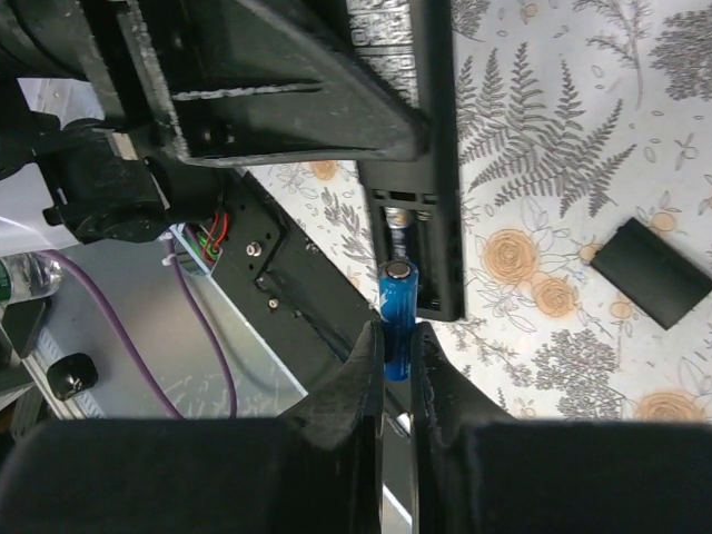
sensor-to-battery at (397,312) distance: 13.1 centimeters
camera range to the spot at (670,154): 26.5 centimeters
camera range to the spot at (244,409): 52.6 centimeters
d(the spot at (443,158), the battery at (397,312)): 5.8 centimeters
distance camera to the spot at (5,38): 18.6 centimeters
nearer item, the spot at (638,385) vs the spot at (289,169): the spot at (638,385)
